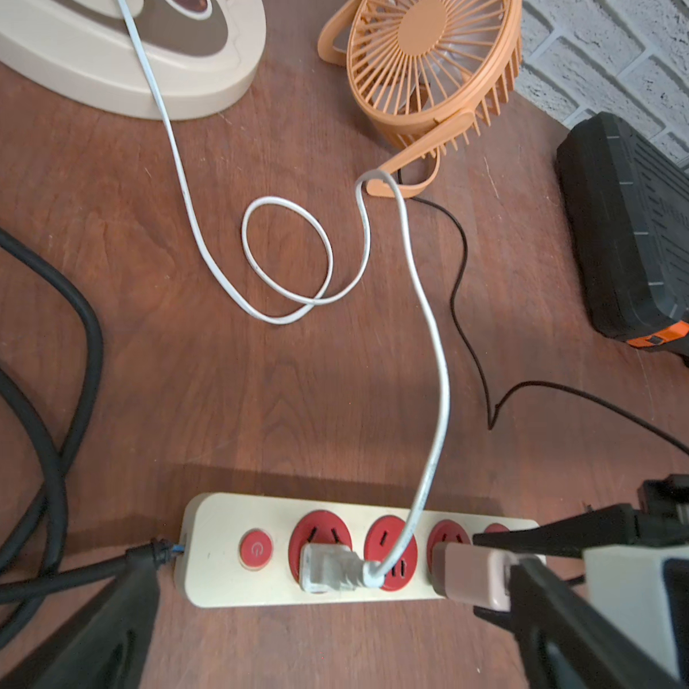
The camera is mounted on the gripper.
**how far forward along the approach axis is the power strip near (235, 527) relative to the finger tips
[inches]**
Approximately 2.4 inches.

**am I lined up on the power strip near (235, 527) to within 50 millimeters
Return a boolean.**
False

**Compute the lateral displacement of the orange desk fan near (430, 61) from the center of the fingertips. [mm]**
Around 68 millimeters to the right.

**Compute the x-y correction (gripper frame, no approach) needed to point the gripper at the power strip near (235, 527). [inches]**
It's 1.8 inches to the left and 2.3 inches down in the gripper's frame.

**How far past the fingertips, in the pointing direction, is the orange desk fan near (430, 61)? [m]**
0.276 meters ahead.

